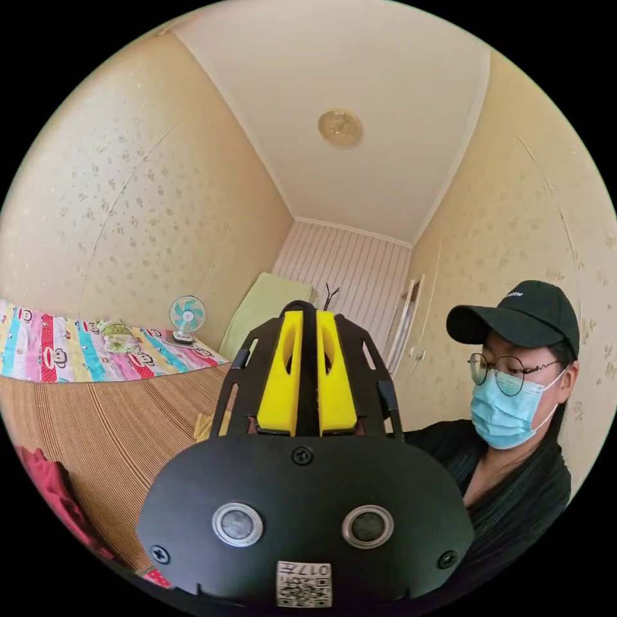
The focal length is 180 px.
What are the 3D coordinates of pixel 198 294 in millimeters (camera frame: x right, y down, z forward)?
(-1334, -252, 1896)

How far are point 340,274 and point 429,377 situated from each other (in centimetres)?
212.0

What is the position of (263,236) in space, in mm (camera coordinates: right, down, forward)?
(-748, -1205, 2584)

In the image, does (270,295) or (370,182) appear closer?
(370,182)

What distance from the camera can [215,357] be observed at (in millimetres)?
1596

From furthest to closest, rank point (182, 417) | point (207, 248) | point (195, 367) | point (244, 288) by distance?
point (244, 288)
point (207, 248)
point (195, 367)
point (182, 417)

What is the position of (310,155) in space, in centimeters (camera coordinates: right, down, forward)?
(-2.2, -198.1, 172.9)

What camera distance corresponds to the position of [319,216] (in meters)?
2.988

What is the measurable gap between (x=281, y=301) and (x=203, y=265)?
1.187m

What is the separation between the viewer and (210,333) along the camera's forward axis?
224.0 centimetres

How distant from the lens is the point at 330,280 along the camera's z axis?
9.316ft

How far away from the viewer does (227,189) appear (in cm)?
169.8

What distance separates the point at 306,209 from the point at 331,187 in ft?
2.458

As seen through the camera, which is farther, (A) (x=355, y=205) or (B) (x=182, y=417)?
(A) (x=355, y=205)

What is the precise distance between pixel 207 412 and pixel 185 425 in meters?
0.181

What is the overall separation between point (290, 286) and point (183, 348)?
66.54 inches

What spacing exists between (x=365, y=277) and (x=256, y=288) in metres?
1.714

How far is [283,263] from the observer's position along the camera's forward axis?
10.036ft

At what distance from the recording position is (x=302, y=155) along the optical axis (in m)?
1.763

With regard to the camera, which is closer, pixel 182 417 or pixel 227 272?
pixel 182 417

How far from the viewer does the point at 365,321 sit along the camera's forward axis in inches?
103.75

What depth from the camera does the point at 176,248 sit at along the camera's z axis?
1450 mm

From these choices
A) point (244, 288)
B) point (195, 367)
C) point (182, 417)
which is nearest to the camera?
point (182, 417)
